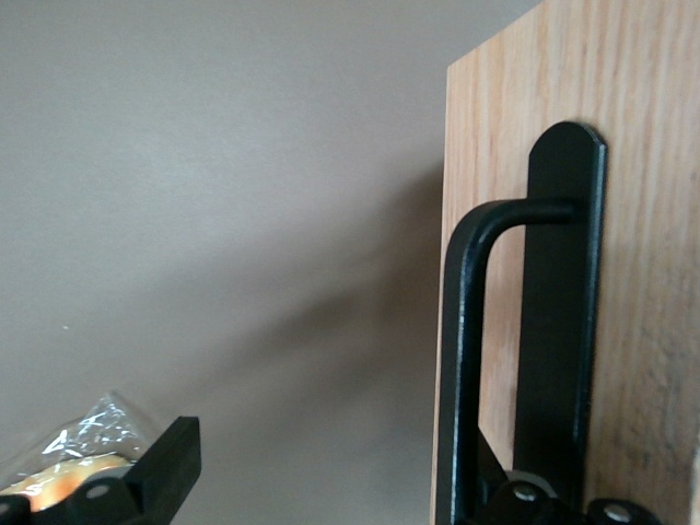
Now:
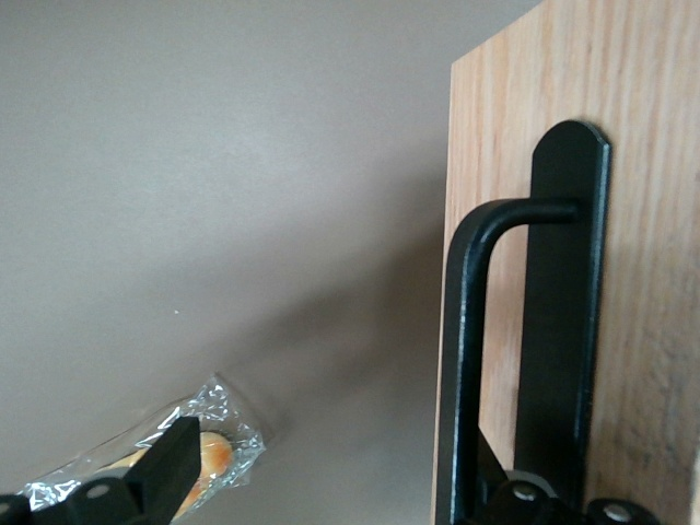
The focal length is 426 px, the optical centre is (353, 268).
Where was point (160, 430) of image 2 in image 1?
[50, 455]
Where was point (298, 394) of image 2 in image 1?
[204, 411]
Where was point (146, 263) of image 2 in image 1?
[28, 276]
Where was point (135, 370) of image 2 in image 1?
[20, 391]
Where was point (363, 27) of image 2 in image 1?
[258, 25]
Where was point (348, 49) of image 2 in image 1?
[243, 48]
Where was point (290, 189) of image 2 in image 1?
[186, 196]
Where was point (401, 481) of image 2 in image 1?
[321, 500]
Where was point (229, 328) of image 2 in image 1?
[125, 344]
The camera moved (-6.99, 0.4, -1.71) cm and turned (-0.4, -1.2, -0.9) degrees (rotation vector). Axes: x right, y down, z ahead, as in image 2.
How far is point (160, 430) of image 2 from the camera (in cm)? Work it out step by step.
In image 1: (50, 455)
Lens distortion: small
Without the rotation = (50, 455) rotated by (0.4, 1.2, 0.9) degrees = (61, 444)
Parallax in x = 61 - 160 = -99 px
Pixels from centre = 61 - 353 = -292 px
Depth = (focal length * move right - pixels from centre * move ahead) / parallax = (426 * (-6.99) - (-292) * (-1.71)) / (-99) = (-2977.74 - 499.32) / (-99) = -3477.06 / (-99) = 35.1 cm
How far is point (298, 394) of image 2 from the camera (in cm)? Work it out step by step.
In image 1: (204, 411)
Lens distortion: small
Without the rotation = (204, 411) rotated by (0.4, 1.2, 0.9) degrees = (212, 404)
Parallax in x = 212 - 298 = -86 px
Pixels from centre = 212 - 353 = -141 px
Depth = (focal length * move right - pixels from centre * move ahead) / parallax = (426 * (-6.99) - (-141) * (-1.71)) / (-86) = (-2977.74 - 241.11) / (-86) = -3218.85 / (-86) = 37.4 cm
